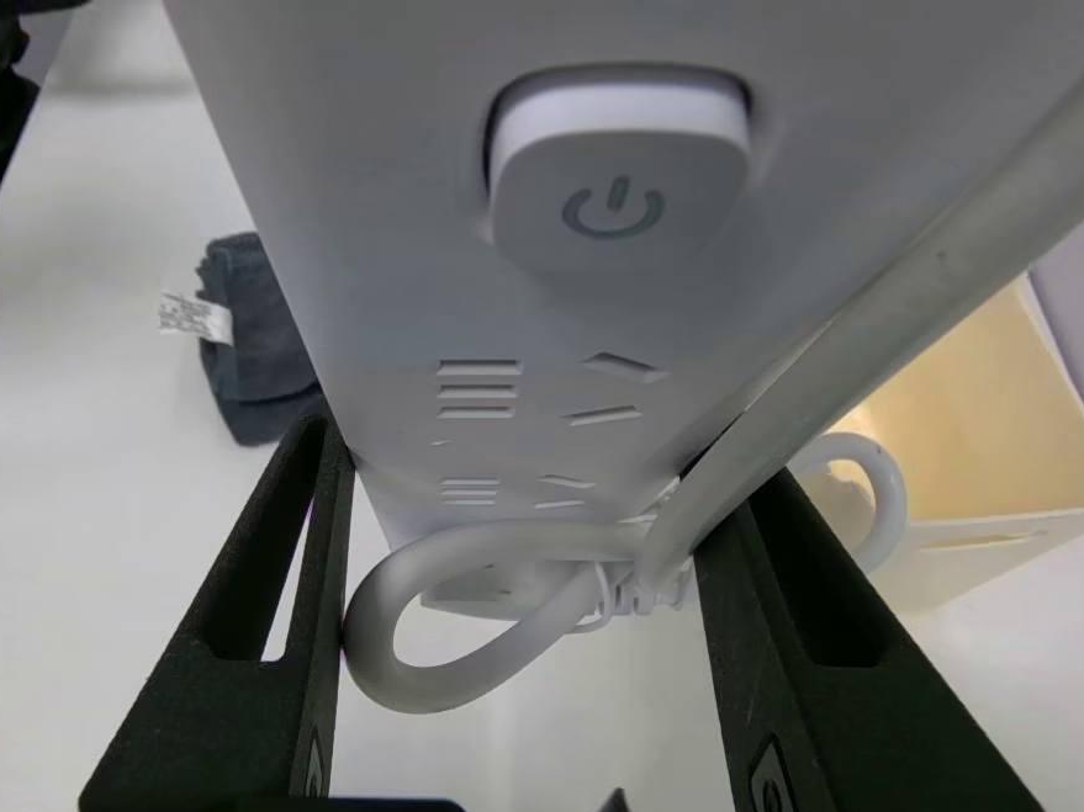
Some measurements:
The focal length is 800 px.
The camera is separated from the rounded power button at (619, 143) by 5.4 centimeters.
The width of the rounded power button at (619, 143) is 1.8 centimeters.
